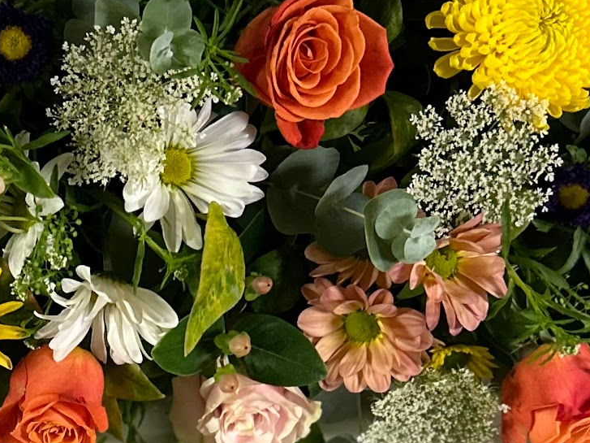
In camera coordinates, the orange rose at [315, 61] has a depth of 73.4 centimeters.
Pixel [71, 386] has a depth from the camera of 80.4 centimeters.
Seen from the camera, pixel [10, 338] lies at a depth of 80.7 centimeters.
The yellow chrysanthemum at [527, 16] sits 74.4 centimeters from the camera.
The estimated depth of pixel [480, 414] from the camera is 83.8 centimeters.
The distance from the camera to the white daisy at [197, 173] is 76.7 centimeters.
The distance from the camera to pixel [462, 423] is 84.2 centimeters.
